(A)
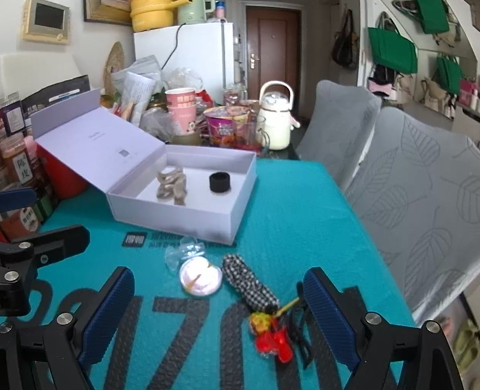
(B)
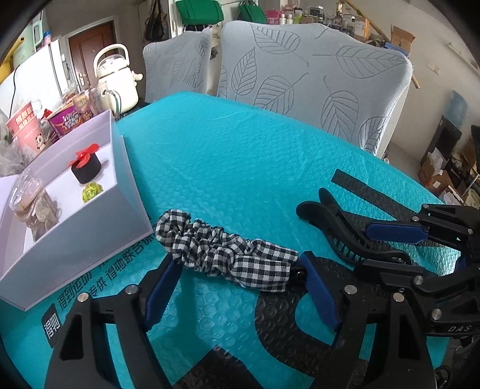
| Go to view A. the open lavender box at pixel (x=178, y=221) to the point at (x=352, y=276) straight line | 27.0 cm |
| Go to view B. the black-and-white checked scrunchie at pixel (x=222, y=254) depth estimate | 9.9 cm |
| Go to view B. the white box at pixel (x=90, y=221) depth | 9.4 cm |
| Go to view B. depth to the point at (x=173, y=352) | 8.1 cm |
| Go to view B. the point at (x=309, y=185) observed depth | 16.9 cm |
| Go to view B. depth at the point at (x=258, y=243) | 10.5 cm |
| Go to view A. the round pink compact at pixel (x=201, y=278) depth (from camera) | 27.8 cm |
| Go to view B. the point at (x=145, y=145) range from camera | 22.5 cm |
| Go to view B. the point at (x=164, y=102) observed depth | 30.5 cm |
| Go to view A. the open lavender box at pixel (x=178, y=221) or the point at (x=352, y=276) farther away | The open lavender box at pixel (x=178, y=221) |
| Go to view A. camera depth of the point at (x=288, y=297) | 27.2 cm |
